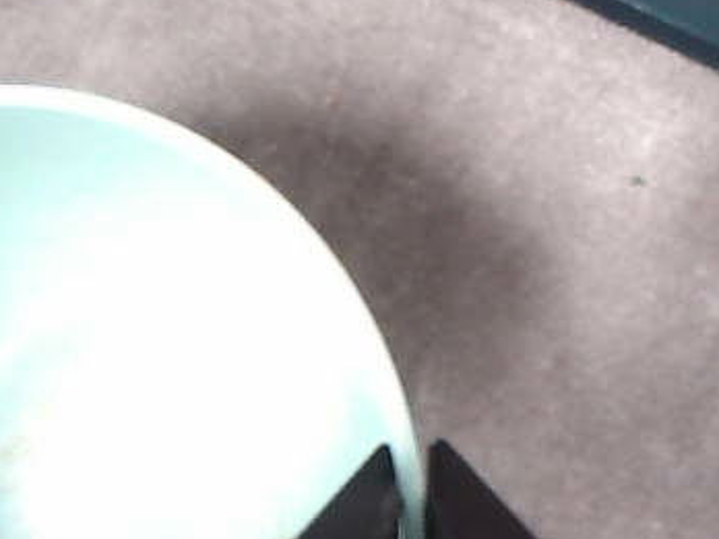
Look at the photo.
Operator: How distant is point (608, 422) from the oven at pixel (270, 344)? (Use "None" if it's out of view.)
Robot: None
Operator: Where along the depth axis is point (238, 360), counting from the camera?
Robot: about 165 mm
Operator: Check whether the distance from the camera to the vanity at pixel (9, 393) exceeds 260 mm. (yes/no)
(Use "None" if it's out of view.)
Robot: None
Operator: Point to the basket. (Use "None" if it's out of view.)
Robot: None
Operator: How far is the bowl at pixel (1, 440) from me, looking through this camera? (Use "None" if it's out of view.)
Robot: about 172 mm
